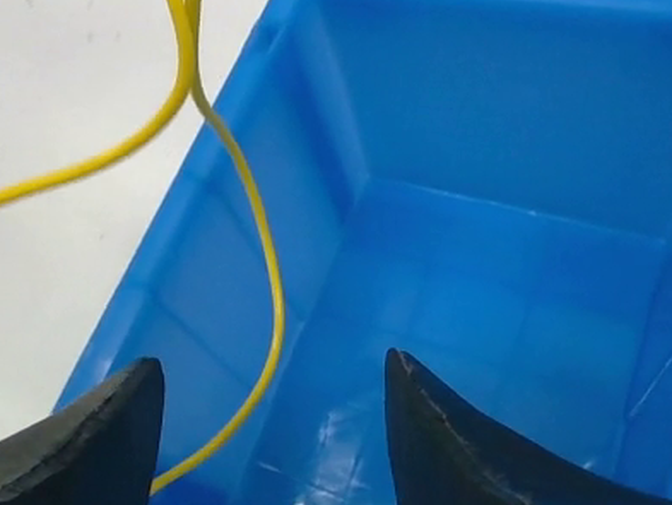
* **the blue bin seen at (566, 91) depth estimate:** 21.9 cm
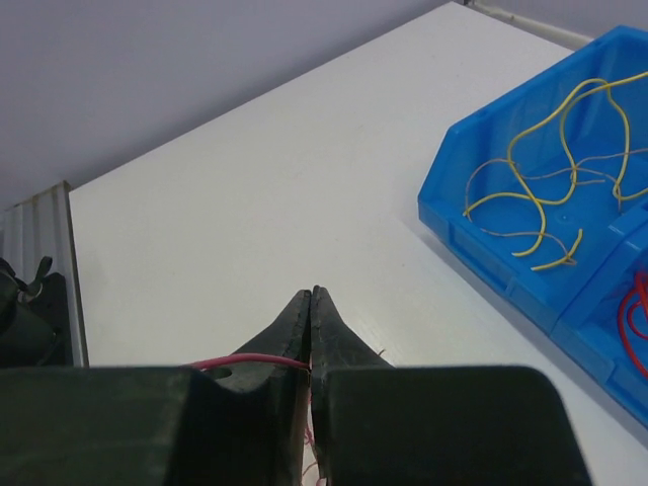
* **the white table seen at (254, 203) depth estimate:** 48.3 cm
